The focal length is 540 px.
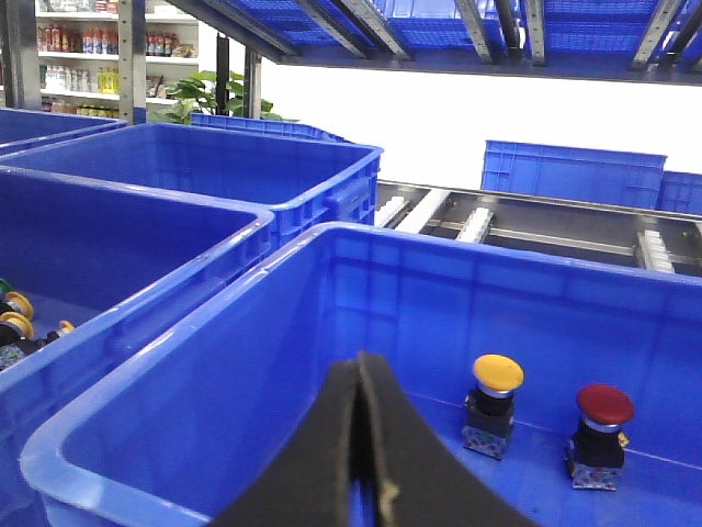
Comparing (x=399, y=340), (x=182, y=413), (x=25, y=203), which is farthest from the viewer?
(x=25, y=203)

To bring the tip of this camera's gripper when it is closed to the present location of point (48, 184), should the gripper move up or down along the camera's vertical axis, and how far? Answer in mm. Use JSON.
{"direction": "up", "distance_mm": 102}

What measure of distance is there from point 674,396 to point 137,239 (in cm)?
51.2

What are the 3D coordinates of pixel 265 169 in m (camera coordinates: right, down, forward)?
(-0.130, -0.130, 0.862)

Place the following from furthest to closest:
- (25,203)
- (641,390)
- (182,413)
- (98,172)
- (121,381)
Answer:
(98,172), (25,203), (641,390), (182,413), (121,381)

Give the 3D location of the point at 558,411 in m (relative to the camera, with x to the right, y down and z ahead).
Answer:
(0.180, 0.136, 0.464)

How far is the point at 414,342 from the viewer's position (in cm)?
49.4

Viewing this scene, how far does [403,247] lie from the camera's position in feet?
1.53

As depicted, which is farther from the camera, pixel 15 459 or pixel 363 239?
pixel 363 239

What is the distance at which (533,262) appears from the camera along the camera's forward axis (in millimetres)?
427

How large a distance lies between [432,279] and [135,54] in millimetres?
1497

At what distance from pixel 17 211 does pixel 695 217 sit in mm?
1125

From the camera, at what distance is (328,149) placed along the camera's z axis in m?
0.81

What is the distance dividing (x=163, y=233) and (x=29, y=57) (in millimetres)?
899

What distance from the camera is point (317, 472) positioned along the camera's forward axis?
0.240 ft

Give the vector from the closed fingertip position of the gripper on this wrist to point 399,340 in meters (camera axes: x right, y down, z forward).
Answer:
(0.045, 0.051, 0.382)

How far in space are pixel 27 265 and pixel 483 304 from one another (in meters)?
0.52

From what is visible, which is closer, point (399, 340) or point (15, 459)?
point (15, 459)

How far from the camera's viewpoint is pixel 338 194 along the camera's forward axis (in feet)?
2.10

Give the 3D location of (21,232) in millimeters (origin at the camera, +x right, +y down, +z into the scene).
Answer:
(-372, -21, 622)

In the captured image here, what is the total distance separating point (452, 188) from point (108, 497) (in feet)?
3.40

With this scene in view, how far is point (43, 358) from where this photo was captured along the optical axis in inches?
11.53

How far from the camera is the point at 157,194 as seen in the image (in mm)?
546

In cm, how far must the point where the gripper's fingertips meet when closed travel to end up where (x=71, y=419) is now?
18.8

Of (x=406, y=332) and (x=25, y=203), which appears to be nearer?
(x=406, y=332)

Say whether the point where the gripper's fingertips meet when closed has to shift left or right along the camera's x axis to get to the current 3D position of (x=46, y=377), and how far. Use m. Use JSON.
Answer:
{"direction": "left", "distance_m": 0.165}

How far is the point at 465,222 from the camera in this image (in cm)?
104.2
